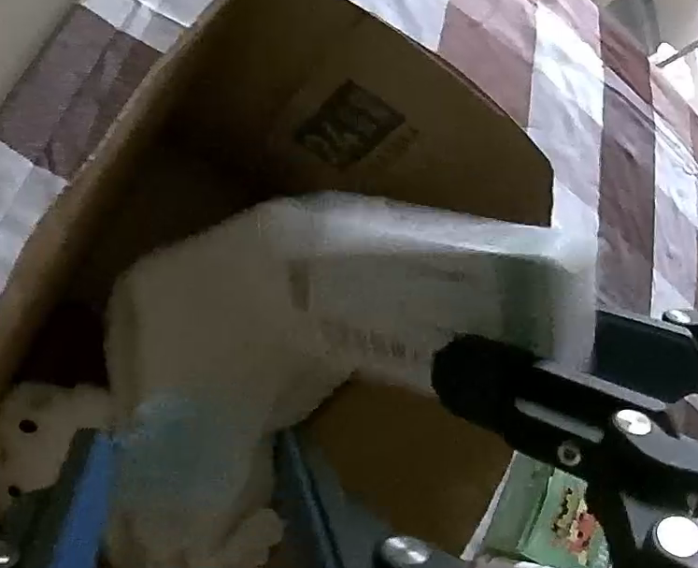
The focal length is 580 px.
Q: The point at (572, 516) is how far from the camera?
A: Approx. 37.3 cm
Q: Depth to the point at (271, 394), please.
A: Approx. 24.1 cm
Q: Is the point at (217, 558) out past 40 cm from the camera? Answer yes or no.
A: No
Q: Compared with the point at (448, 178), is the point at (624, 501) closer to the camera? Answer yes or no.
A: Yes
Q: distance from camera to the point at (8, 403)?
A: Approx. 21.3 cm
